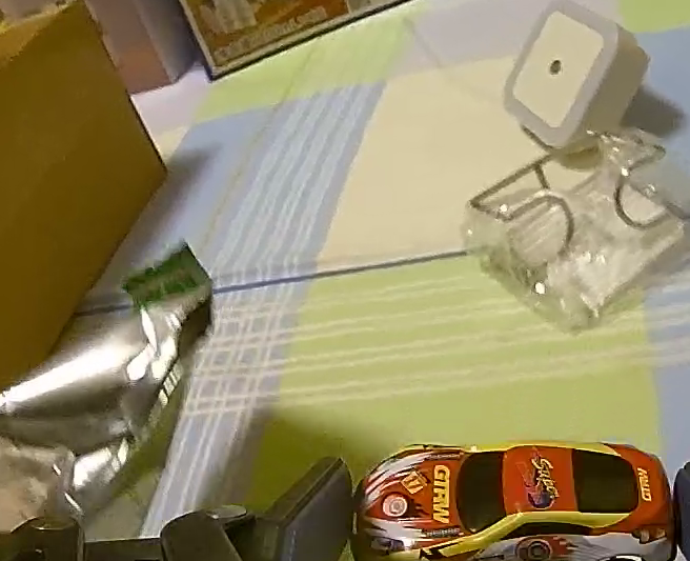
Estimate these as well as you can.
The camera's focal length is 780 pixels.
Q1. please estimate depth for the white light
A1. 34.1 centimetres

Q2. How far is pixel (549,527) from where the picture was taken?
A2. 12.0 centimetres

Q3. Find the foil bag and give the pixel.
A3. (75,414)

Q4. What's the camera depth reading for the plastic packet at (585,235)?
A4. 29.5 centimetres

